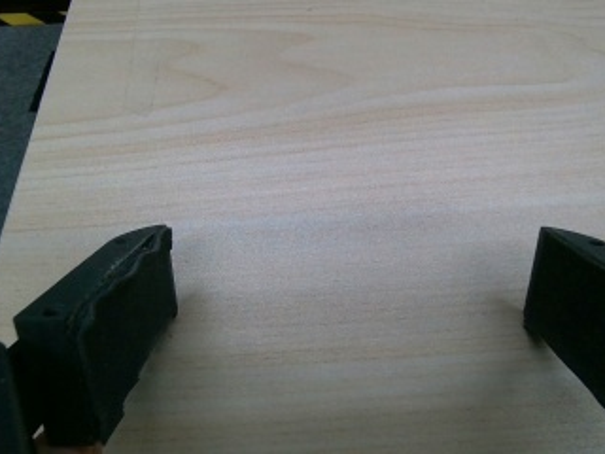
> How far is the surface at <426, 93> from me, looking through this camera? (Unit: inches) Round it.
5in
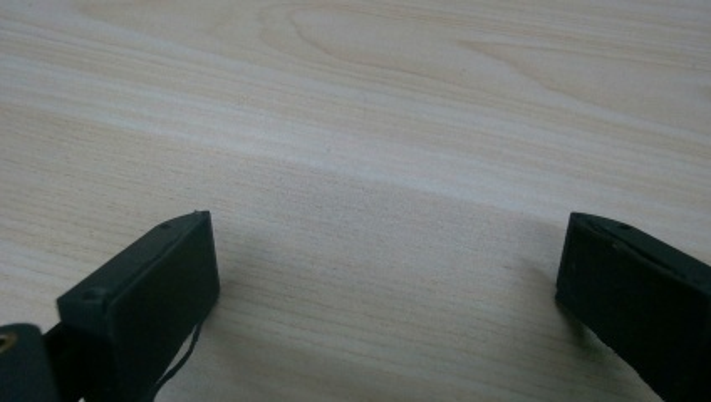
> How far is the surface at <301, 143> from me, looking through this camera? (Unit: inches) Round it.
5in
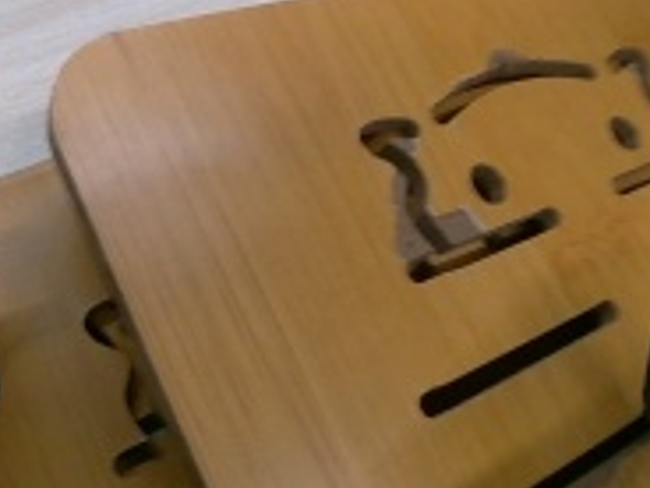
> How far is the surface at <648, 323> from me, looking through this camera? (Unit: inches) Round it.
4in
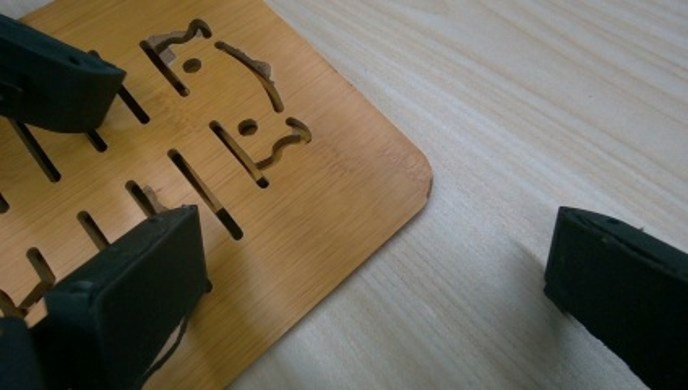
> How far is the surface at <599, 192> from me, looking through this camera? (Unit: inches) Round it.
4in
